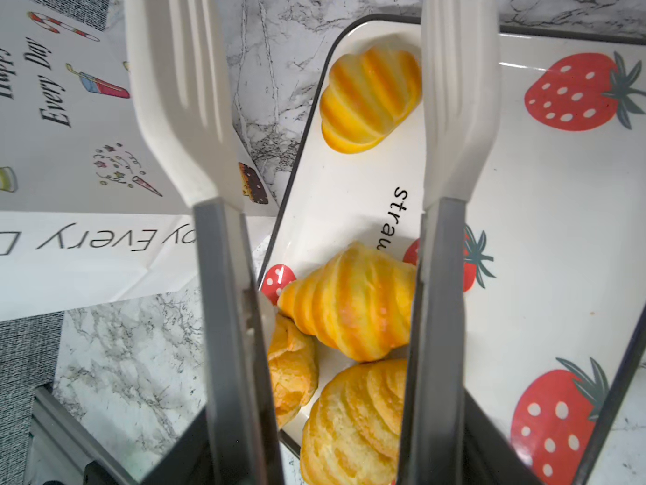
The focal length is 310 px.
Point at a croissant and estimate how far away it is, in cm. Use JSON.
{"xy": [347, 305], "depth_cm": 21.9}
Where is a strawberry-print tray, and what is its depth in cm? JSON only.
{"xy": [621, 112], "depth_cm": 19.3}
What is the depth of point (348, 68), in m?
0.24
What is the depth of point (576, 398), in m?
0.19
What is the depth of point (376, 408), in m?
0.21
